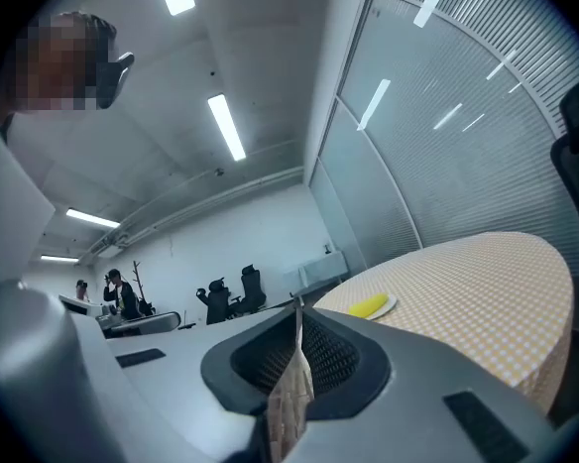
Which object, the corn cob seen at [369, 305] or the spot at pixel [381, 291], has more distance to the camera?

Ranking the corn cob seen at [369, 305] and the spot at pixel [381, 291] by depth, the farther comes out as the spot at pixel [381, 291].

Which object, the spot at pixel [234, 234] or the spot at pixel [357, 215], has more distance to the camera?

Ranking the spot at pixel [234, 234] and the spot at pixel [357, 215] by depth, the farther comes out as the spot at pixel [234, 234].

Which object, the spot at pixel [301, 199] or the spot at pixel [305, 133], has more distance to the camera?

Ranking the spot at pixel [301, 199] and the spot at pixel [305, 133] by depth, the farther comes out as the spot at pixel [301, 199].

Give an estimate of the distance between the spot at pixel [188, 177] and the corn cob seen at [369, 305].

The real-world distance between the spot at pixel [188, 177] and the corn cob seen at [369, 305] is approximately 4.17 m.

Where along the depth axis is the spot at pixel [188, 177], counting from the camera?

From the lens, the spot at pixel [188, 177] is about 3.20 m away.

